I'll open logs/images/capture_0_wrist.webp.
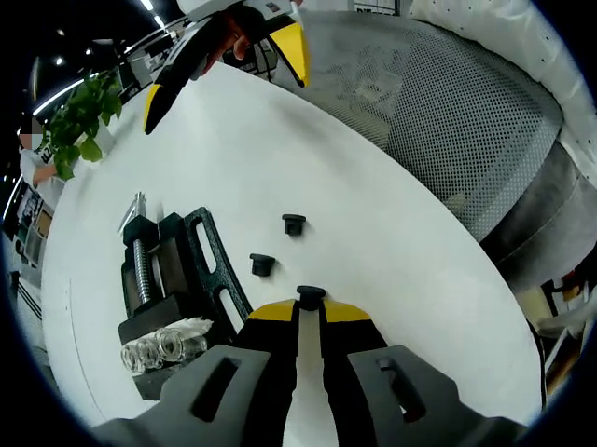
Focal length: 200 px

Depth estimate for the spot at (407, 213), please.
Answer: roughly 6.1 inches
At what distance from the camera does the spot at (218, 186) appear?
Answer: roughly 7.6 inches
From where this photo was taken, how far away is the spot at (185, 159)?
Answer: roughly 9.1 inches
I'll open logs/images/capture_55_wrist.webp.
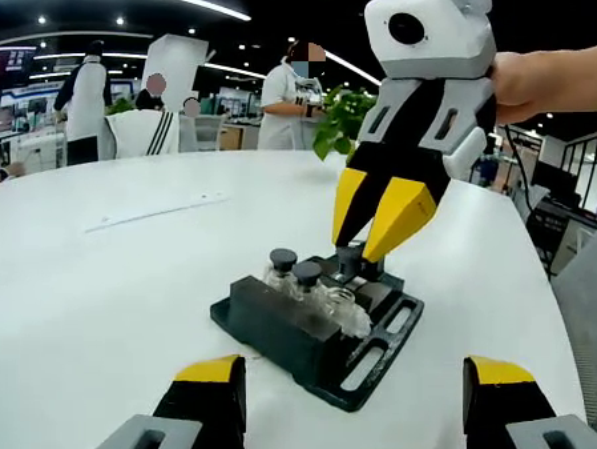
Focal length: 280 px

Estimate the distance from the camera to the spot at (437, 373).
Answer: roughly 6.7 inches
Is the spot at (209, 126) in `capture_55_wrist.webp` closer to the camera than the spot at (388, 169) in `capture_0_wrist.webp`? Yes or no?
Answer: no
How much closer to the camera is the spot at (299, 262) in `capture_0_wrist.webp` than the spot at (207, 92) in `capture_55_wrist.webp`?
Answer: 145.2 inches
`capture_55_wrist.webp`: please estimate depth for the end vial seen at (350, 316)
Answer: roughly 6.6 inches
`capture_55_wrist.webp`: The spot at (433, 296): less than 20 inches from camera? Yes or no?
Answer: yes
